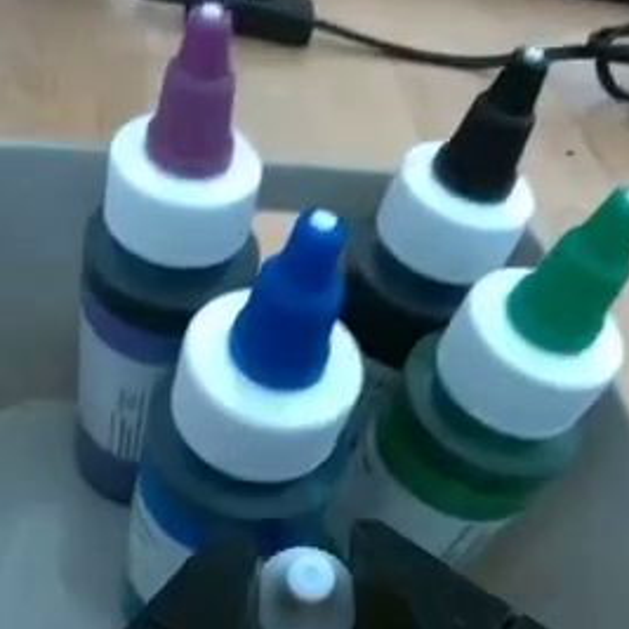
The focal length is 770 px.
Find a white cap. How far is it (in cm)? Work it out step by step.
Position in the image: (519, 387)
Edge pixels: (455, 318), (596, 400)
Size in pixels = √((596 - 455)² + (400 - 318)²) = 163 px
True size ≈ 2.5 cm
Distance from the camera = focal length × true size / size in pixels = 770 × 2.5 / 163 = 11.8 cm
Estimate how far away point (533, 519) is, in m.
0.162
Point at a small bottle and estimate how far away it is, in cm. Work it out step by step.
Position in the image: (472, 439)
Edge pixels: (443, 334), (581, 416)
Size in pixels = √((581 - 443)² + (416 - 334)²) = 161 px
True size ≈ 2.5 cm
Distance from the camera = focal length × true size / size in pixels = 770 × 2.5 / 161 = 12.0 cm
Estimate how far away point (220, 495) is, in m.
0.120
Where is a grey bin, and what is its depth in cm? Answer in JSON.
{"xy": [597, 564], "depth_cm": 14.4}
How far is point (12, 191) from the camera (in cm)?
16.3
